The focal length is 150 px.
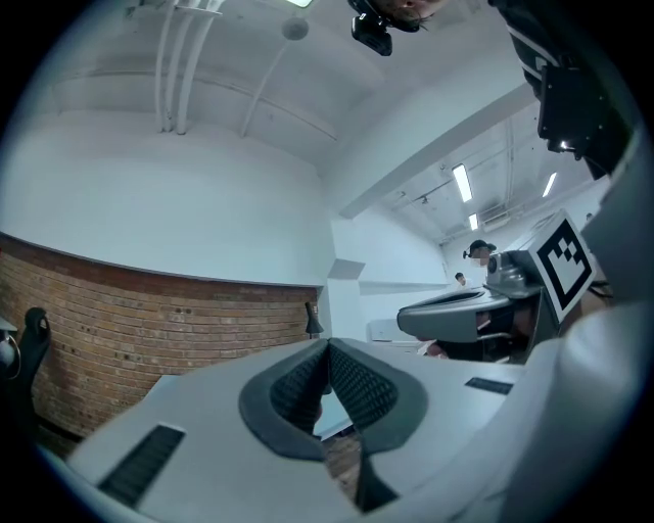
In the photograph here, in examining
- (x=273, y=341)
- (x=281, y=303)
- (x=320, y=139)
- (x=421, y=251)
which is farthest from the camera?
(x=421, y=251)

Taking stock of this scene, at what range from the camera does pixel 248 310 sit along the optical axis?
1085 millimetres

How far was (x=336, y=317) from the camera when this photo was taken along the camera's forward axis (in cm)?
131.0

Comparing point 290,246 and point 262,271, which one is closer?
point 262,271

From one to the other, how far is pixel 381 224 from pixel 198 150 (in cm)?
276.8

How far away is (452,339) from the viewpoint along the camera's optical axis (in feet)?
0.32

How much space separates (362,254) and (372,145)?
1.13 m

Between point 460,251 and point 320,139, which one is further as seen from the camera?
point 460,251

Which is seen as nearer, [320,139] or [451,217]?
[320,139]

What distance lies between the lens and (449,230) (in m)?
4.61

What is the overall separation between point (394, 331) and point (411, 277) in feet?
4.90

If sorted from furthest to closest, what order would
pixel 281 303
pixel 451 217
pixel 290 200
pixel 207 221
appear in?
1. pixel 451 217
2. pixel 290 200
3. pixel 281 303
4. pixel 207 221

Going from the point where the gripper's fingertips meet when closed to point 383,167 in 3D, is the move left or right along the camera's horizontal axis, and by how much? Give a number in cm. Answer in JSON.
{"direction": "right", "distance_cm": 49.8}

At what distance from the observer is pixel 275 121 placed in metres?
1.39

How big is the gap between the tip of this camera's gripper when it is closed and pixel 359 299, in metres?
1.51

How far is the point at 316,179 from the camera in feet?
6.41

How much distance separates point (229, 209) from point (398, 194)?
9.404 feet

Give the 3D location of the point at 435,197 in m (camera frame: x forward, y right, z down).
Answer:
(2.996, 2.539, -1.419)

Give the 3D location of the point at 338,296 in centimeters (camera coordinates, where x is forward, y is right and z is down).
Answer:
(140.4, 11.7, 35.3)

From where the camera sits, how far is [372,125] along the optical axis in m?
1.32

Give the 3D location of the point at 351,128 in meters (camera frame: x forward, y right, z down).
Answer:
(1.590, 0.314, -1.651)

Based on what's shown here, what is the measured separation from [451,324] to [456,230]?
648.7cm

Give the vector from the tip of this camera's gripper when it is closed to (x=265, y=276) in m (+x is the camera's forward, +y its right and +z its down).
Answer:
(1.012, -0.471, 0.080)

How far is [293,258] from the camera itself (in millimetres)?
1329

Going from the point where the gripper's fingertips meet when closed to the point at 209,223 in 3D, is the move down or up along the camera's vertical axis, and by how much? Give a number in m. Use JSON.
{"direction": "up", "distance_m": 0.320}

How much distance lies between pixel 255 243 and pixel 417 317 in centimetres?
123.0

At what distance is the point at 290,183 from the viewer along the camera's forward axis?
5.375 ft
